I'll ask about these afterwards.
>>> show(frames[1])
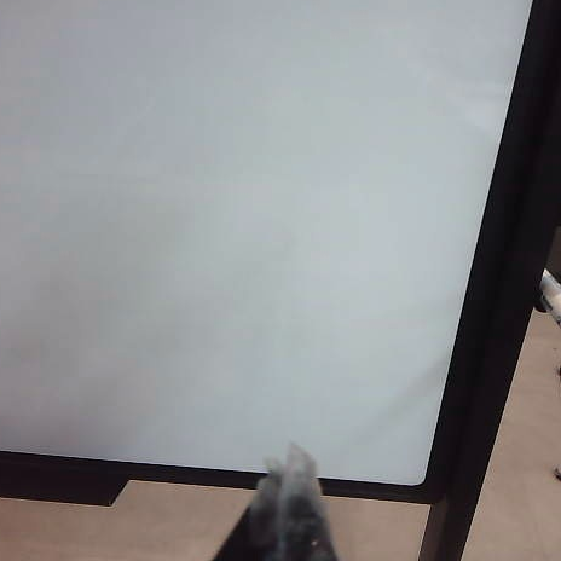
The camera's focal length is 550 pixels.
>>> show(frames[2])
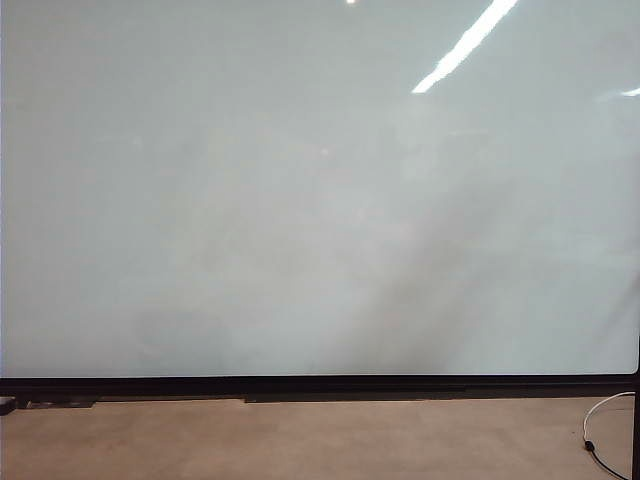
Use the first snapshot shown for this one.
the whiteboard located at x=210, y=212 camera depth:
12 inches
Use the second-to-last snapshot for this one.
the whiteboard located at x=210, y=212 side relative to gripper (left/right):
left
